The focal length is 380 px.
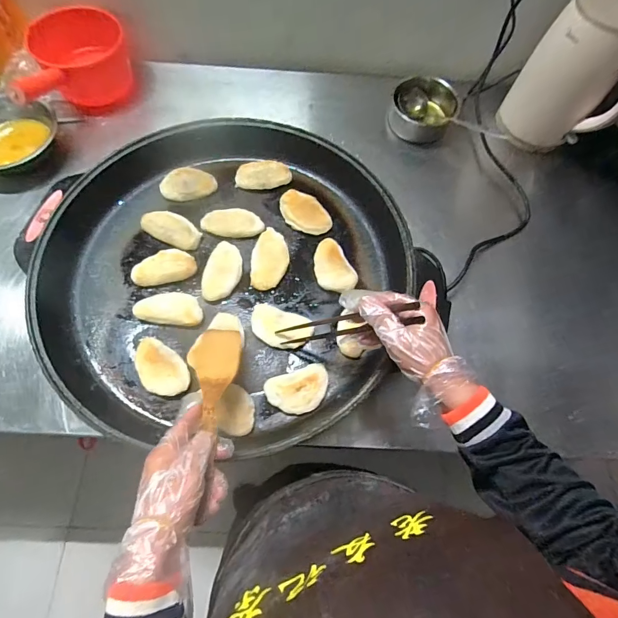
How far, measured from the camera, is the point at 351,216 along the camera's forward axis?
25.88 inches

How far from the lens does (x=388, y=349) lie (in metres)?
0.40

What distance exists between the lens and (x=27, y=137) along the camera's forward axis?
0.76 m

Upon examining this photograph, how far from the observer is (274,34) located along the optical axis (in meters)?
0.84

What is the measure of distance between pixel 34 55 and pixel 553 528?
3.431 feet

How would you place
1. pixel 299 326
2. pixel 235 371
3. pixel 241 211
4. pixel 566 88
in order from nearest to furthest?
1. pixel 235 371
2. pixel 299 326
3. pixel 241 211
4. pixel 566 88

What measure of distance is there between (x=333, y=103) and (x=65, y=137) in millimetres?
559

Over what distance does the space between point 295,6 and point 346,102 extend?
0.729 feet

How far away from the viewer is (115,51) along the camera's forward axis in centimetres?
75.4

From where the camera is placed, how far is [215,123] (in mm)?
652

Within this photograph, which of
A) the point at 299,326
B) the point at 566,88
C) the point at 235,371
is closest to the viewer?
the point at 235,371

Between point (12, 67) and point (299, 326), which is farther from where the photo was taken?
point (12, 67)

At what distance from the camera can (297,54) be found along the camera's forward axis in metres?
0.86

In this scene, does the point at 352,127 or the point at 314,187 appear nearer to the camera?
the point at 314,187

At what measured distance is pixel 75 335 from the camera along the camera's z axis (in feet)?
1.80

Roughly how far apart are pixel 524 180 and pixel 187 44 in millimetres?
828

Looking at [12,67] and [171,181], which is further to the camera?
[12,67]

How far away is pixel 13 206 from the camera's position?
684 mm

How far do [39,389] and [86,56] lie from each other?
0.64m

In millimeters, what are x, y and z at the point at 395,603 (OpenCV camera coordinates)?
(49, 166, 213)

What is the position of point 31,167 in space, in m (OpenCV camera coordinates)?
(-0.539, -0.274, 0.732)

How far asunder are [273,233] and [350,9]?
0.54m

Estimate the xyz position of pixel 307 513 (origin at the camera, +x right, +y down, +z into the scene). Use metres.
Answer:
(-0.002, 0.205, 0.377)
